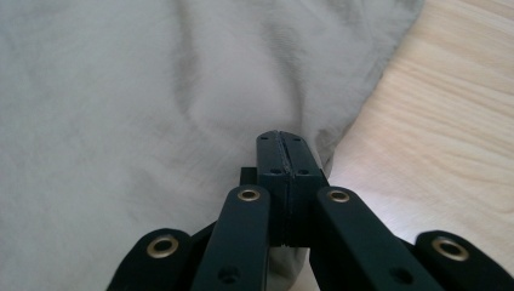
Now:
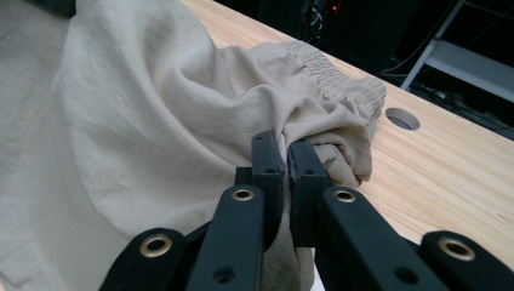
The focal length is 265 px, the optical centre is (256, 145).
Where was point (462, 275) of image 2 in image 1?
on the gripper
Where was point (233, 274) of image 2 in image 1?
on the gripper
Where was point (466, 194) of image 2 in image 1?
out of view
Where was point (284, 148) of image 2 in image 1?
moved
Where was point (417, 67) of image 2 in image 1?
out of view
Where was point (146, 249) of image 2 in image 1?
on the gripper
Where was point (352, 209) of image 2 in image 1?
on the gripper
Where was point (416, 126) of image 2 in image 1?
out of view
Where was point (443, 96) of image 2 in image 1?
out of view
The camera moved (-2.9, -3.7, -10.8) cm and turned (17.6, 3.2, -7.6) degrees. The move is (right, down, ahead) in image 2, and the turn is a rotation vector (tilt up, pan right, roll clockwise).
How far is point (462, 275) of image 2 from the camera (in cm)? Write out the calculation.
In image 1: it moves with the camera, so can't triangulate
Depth ~ 4.8 cm
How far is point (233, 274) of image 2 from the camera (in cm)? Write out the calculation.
In image 1: it moves with the camera, so can't triangulate
Depth ~ 4.8 cm
